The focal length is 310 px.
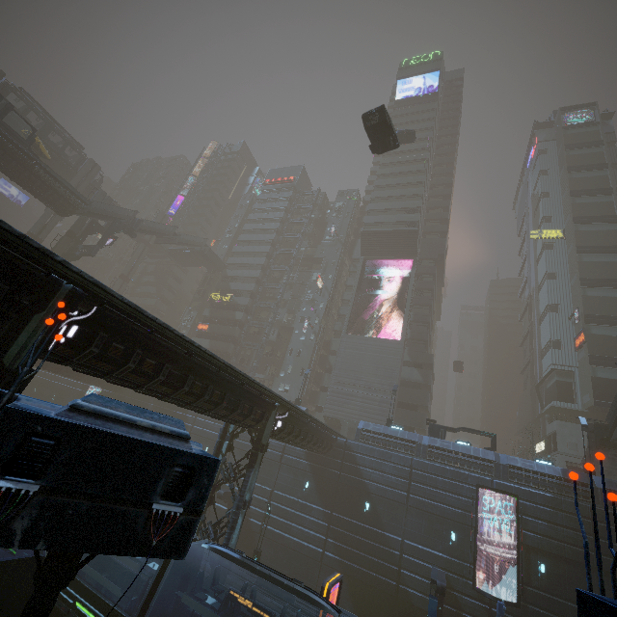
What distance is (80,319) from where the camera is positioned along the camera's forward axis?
342 inches

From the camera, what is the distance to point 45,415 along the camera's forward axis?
3.46 metres

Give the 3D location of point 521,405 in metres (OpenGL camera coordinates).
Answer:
(40.65, -18.53, -59.00)

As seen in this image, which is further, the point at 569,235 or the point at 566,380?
the point at 569,235

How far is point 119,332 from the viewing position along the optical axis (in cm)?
945

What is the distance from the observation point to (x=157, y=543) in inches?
153

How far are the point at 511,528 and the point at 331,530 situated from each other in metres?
13.6

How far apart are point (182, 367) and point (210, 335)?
44827 millimetres

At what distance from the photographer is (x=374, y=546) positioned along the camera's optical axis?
968 inches

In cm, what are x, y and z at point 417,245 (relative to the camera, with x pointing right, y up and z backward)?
(1776, 1025, -5006)

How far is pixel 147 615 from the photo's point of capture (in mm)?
11977

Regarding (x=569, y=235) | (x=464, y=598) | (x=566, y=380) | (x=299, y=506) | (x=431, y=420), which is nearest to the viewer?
(x=464, y=598)

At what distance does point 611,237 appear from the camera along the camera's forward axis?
46.6 metres

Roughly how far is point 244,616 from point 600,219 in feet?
216

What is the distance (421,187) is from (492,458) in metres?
43.1

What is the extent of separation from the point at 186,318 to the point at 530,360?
211 feet

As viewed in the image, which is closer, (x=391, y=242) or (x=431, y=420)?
(x=431, y=420)

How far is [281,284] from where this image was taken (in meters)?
55.8

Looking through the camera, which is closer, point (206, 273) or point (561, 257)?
point (561, 257)

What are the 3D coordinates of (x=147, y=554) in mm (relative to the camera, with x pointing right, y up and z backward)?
(-1985, -3046, -3814)

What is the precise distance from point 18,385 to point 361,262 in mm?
51661

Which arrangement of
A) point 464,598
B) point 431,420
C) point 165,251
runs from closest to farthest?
point 464,598, point 431,420, point 165,251

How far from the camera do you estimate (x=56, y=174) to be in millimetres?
36344
